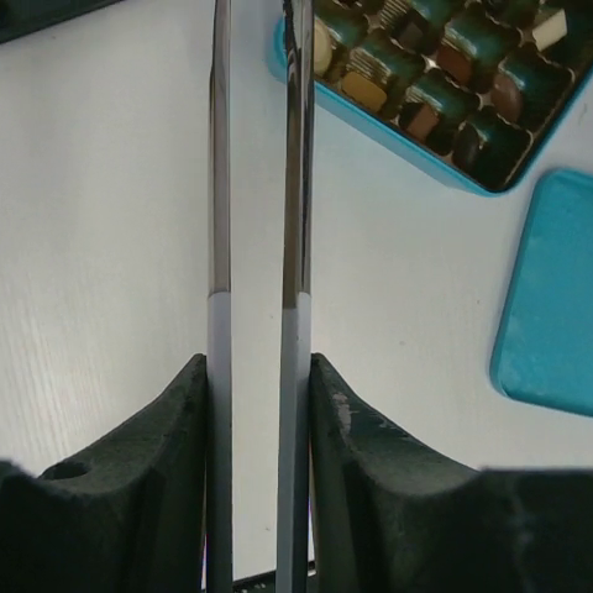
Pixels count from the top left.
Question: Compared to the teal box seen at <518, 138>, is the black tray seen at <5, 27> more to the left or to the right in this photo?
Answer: left

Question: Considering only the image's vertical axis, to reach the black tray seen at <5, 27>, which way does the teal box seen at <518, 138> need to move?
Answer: up

